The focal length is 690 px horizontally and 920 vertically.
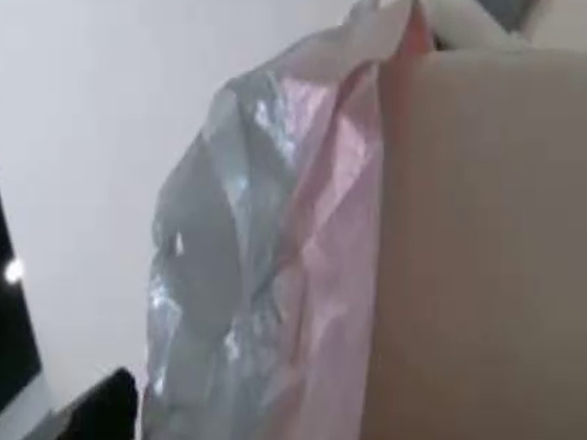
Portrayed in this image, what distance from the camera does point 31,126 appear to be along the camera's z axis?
2.103m

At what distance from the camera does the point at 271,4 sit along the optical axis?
108.2cm

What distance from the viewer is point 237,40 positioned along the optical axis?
119.1 cm

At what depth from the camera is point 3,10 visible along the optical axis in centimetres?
183.9

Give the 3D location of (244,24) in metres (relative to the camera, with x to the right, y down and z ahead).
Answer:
(-0.077, -0.241, 1.155)

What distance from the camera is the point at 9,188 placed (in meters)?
2.557

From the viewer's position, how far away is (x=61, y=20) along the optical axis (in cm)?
163.1

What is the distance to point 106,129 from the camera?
1.745m

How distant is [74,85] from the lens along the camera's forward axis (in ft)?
5.747

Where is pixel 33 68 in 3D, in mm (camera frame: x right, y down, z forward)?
(-681, -299, 1892)

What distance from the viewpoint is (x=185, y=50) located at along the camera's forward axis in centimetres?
131.9
